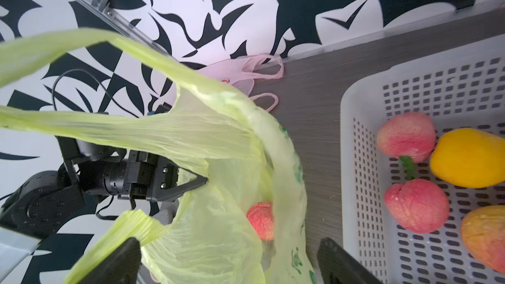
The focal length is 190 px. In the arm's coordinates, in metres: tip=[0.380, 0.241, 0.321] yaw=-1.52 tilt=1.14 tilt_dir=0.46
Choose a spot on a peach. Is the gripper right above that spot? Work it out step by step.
Peach: pixel (417, 202)
Spot straight below the gripper: (360, 253)
Offset right in the image: about 0.086 m
Offset up in the image: about 0.050 m
Image right, in the arm's axes = (cos(yaw), sin(yaw)) = (cos(-1.52), sin(-1.52)) = (0.051, -0.999)
Image up, in the arm's axes = (-sin(yaw), cos(yaw)) = (0.999, 0.051)
Move = offset right * image right + offset up * image up = 0.086 * (0.051, -0.999) + 0.050 * (0.999, 0.051) = (0.054, -0.083) m
New position = tip + move = (0.380, 0.241) + (0.054, -0.083) = (0.434, 0.158) m
Length of the move = sqrt(0.054^2 + (-0.083)^2) = 0.099 m
Lined up (within 0.02 m)? 0.099 >= 0.02, so no
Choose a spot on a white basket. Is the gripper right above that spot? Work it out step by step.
White basket: pixel (454, 84)
Spot straight below the gripper: (360, 253)
Offset right in the image: about 0.164 m
Offset up in the image: about 0.168 m
Image right, in the arm's axes = (cos(yaw), sin(yaw)) = (cos(-1.52), sin(-1.52)) = (0.051, -0.999)
Image up, in the arm's axes = (-sin(yaw), cos(yaw)) = (0.999, 0.051)
Move = offset right * image right + offset up * image up = 0.164 * (0.051, -0.999) + 0.168 * (0.999, 0.051) = (0.176, -0.155) m
New position = tip + move = (0.380, 0.241) + (0.176, -0.155) = (0.556, 0.086) m
Length of the move = sqrt(0.176^2 + (-0.155)^2) = 0.235 m
Lined up (within 0.02 m)? 0.235 >= 0.02, so no
